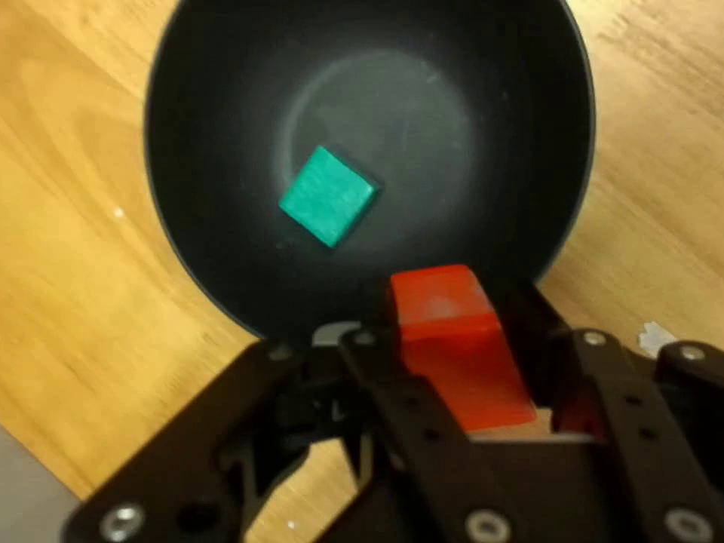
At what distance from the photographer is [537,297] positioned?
153mm

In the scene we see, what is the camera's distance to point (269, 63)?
25.3 cm

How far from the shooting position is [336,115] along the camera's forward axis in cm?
27.3

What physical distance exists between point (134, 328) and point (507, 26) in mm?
254

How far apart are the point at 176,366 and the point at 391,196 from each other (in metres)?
0.160

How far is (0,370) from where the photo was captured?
35.2 centimetres

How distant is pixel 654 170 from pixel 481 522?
0.744 ft

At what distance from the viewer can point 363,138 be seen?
273 mm

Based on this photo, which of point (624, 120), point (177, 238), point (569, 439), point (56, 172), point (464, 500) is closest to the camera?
point (464, 500)

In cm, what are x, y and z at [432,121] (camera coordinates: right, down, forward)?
(3.4, -7.1, 26.5)

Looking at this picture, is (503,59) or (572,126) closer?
(572,126)

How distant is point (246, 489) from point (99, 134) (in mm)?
278

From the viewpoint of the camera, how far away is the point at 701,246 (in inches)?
9.77

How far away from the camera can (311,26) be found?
0.822 ft

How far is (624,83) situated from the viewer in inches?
9.72

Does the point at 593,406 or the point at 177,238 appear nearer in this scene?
the point at 593,406

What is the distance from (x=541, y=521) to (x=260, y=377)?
0.184 ft

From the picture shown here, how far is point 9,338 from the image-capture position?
1.139ft

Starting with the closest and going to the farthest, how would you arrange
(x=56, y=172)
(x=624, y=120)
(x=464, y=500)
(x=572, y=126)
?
(x=464, y=500) → (x=572, y=126) → (x=624, y=120) → (x=56, y=172)

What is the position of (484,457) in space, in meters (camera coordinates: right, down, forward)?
(0.020, 0.030, 0.089)

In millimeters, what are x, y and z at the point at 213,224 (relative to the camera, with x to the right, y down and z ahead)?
(-66, -21, 246)

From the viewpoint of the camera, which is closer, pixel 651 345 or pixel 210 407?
pixel 210 407

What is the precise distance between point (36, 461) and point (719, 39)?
1.444 feet
